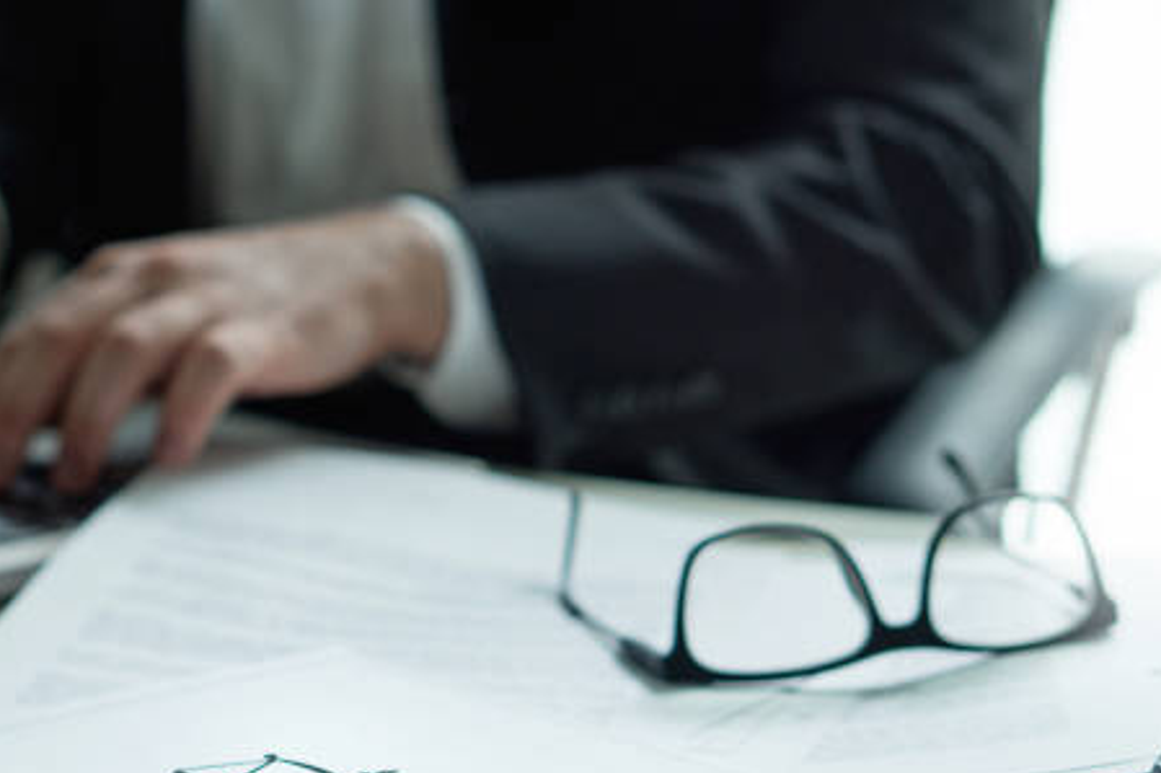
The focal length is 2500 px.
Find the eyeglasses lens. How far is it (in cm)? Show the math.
Pixel: (771, 603)
Endpoints: (686, 603), (864, 606)
Apparent span = sqrt((864 - 686)**2 + (606 - 603)**2) = 178 px
Physical span ~ 5.0 cm
Depth = focal length * physical span / apparent span = 2500 * 5.0 / 178 = 70.2 cm
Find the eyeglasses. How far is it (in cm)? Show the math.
Pixel: (833, 601)
Endpoints: (580, 621), (1097, 575)
Apparent span = sqrt((1097 - 580)**2 + (621 - 575)**2) = 519 px
Physical span ~ 14.7 cm
Depth = focal length * physical span / apparent span = 2500 * 14.7 / 519 = 70.8 cm
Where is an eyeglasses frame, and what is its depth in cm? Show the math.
Pixel: (857, 582)
Endpoints: (567, 614), (1105, 588)
Apparent span = sqrt((1105 - 567)**2 + (614 - 588)**2) = 539 px
Physical span ~ 14.0 cm
Depth = focal length * physical span / apparent span = 2500 * 14.0 / 539 = 64.9 cm
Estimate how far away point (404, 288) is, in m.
0.904
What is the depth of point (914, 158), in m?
1.029
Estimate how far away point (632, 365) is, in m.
0.942
